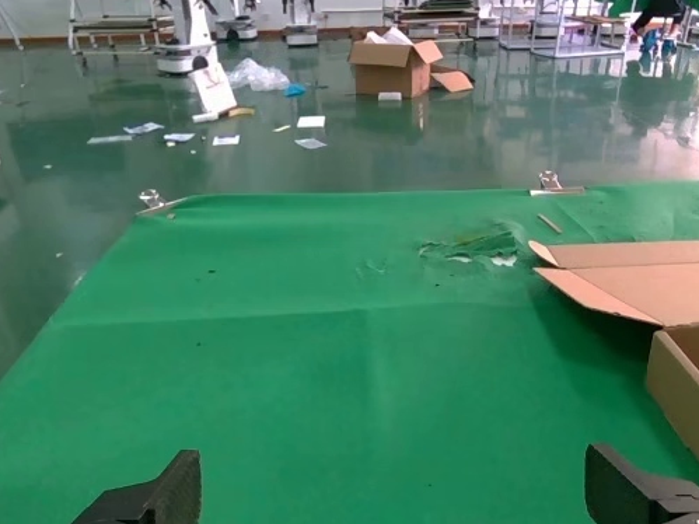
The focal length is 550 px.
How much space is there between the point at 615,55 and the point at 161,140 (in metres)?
3.92

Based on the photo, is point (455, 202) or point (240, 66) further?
point (240, 66)

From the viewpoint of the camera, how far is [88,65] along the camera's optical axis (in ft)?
16.49

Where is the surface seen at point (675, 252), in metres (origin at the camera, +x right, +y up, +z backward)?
(0.360, 0.010, -0.586)

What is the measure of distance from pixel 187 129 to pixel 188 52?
152.8 cm

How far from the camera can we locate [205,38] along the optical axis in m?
4.86

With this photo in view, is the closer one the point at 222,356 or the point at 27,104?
the point at 222,356

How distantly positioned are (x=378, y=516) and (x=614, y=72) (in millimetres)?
4913

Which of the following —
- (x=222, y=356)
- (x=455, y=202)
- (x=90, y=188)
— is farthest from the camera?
(x=90, y=188)

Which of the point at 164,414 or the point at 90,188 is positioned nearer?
the point at 164,414

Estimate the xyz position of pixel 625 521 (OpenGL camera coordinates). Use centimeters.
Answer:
(6.7, -6.3, -13.2)

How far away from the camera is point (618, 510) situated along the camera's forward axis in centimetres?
13.5

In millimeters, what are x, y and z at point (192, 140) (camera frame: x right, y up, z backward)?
(-948, 737, -3338)

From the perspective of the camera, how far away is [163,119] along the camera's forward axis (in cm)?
367.4

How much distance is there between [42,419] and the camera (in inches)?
16.86

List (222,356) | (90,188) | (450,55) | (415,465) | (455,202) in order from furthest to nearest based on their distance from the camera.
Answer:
(450,55) → (90,188) → (455,202) → (222,356) → (415,465)

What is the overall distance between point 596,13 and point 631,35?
0.37 meters

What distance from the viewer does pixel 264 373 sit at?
1.513ft

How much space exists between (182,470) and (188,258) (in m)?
0.52

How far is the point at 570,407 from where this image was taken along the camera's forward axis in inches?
16.04

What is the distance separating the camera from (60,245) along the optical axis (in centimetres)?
220.5

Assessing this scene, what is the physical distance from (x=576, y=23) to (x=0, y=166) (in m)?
4.61

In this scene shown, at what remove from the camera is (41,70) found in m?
4.90
